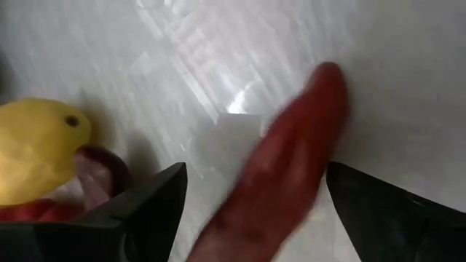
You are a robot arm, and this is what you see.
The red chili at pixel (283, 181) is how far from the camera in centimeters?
9.7 cm
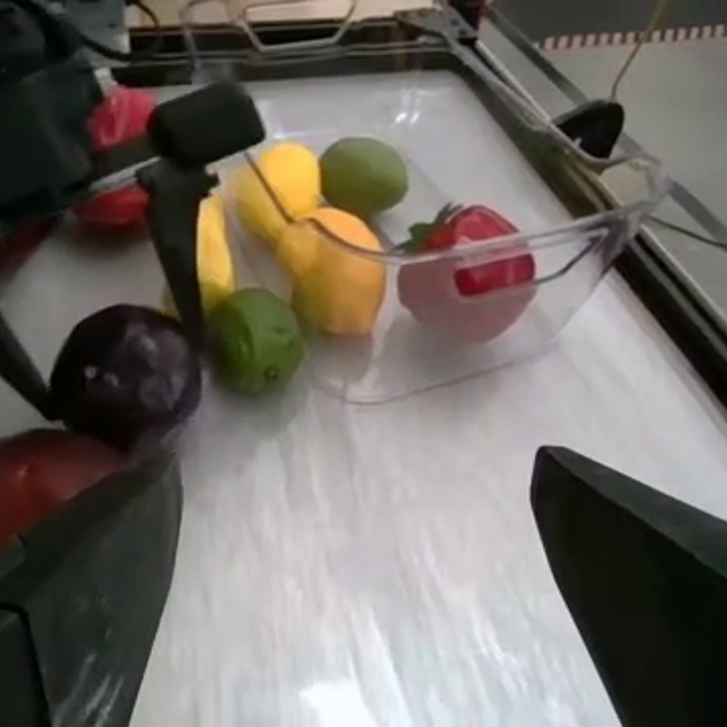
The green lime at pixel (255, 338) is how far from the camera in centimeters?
31.2 cm
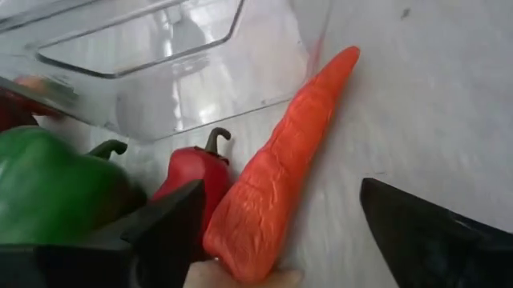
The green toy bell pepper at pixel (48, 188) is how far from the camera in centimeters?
10.3 cm
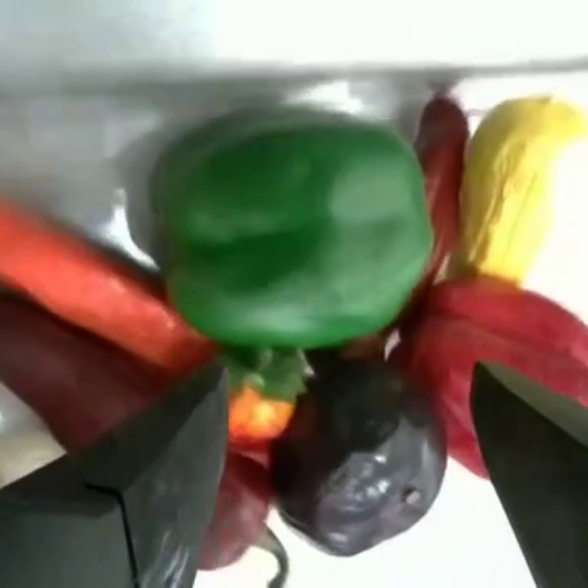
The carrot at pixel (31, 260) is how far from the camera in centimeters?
16.2 cm
